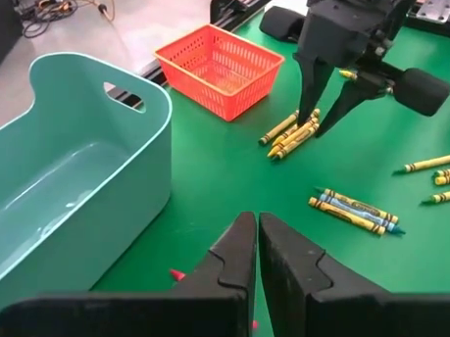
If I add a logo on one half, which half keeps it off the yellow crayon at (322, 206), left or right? left
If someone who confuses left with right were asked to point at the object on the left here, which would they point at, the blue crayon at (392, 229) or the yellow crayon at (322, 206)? the blue crayon
